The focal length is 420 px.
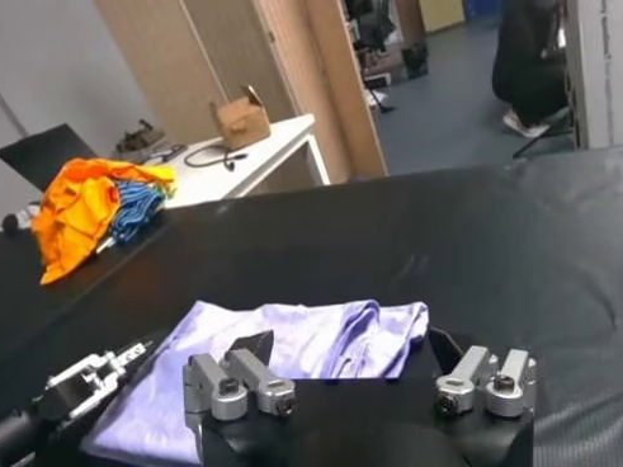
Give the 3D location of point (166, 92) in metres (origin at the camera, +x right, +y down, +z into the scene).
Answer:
(-0.845, -0.828, 2.504)

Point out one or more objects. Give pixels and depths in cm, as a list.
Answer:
- folded shirt [293,343]: 36.0 cm

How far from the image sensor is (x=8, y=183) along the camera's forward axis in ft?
10.585

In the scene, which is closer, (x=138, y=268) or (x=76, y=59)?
(x=138, y=268)

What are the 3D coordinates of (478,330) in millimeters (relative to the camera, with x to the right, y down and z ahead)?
(146, 85, 356)

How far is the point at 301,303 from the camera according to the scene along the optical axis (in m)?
0.490

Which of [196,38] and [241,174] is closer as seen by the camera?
[241,174]

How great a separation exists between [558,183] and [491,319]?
0.781ft

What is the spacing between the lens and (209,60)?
2.364m

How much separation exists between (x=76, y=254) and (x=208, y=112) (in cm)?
177.8

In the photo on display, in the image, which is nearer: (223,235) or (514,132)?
(223,235)

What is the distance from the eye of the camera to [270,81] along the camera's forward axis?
218.9 centimetres

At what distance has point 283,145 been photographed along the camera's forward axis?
1.249 m

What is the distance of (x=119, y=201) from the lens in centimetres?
96.3

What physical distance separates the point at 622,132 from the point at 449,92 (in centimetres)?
306.3

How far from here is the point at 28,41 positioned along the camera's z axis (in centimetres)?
334.5

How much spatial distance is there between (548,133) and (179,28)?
214.8 centimetres

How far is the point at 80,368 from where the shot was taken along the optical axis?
37.5 centimetres
